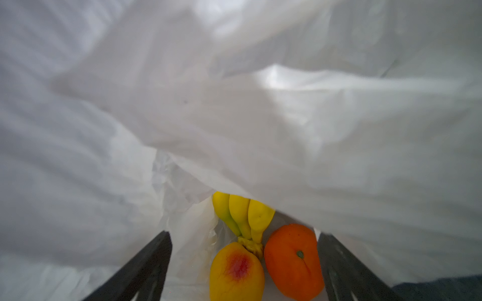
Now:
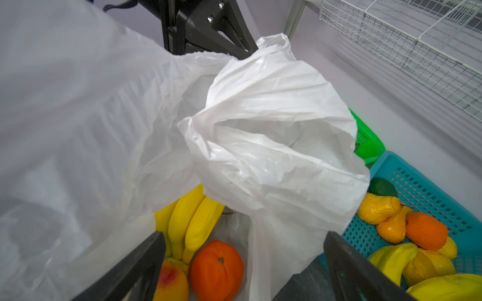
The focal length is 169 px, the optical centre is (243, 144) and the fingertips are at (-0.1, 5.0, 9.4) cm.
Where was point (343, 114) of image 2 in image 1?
out of view
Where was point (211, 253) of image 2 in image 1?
[285, 244]
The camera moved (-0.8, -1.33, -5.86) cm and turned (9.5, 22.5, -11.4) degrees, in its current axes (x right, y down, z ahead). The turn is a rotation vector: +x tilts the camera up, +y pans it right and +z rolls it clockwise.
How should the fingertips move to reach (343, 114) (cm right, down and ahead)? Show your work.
Same point in image 1: out of view, so can't triangulate
Depth: about 11.2 cm
Right of the camera = (x - centre x) * depth / focal length = (343 - 243) * 11.2 / 169 = 6.6 cm
Down from the camera = (y - centre y) * depth / focal length = (114 - 144) * 11.2 / 169 = -2.0 cm
Offset = (right, down, depth) - fingertips = (6.6, -2.0, 11.2) - (-0.1, 5.0, 9.4) = (6.7, -7.0, 1.8) cm
Between the fingers? no
